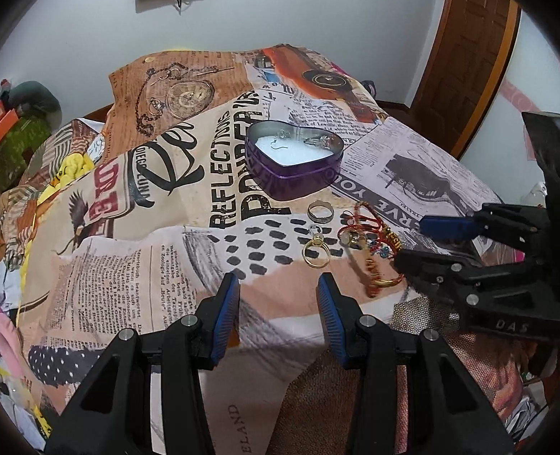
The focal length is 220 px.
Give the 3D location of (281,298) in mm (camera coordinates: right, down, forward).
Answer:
(1, 41, 124)

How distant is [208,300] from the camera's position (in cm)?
9.3

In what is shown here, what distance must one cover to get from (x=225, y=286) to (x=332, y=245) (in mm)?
85

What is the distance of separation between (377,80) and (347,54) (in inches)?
17.18

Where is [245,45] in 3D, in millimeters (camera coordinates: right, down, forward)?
(-214, -1131, 1016)

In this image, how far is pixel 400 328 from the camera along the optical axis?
105mm

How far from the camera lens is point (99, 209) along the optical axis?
7.08 inches

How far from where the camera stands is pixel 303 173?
17.5 centimetres

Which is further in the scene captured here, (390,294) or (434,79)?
(434,79)

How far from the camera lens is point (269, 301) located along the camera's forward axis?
122mm

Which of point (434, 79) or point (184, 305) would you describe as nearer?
point (184, 305)

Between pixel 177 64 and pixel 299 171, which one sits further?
pixel 177 64

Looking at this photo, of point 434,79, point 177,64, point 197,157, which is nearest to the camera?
point 197,157

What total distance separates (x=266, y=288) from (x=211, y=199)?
0.110 meters

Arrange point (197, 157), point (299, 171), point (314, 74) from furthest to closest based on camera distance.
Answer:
point (314, 74) → point (197, 157) → point (299, 171)

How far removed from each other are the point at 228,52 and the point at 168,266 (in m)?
0.819

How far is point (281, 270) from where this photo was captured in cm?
13.9

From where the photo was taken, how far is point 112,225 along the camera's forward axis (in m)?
0.165

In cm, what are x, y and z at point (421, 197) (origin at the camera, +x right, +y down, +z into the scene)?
(15.6, -3.2, 20.6)

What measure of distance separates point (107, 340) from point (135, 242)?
0.277ft

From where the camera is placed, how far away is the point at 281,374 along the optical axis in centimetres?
9.5

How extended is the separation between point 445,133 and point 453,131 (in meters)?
0.106

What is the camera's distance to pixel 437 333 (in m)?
0.061
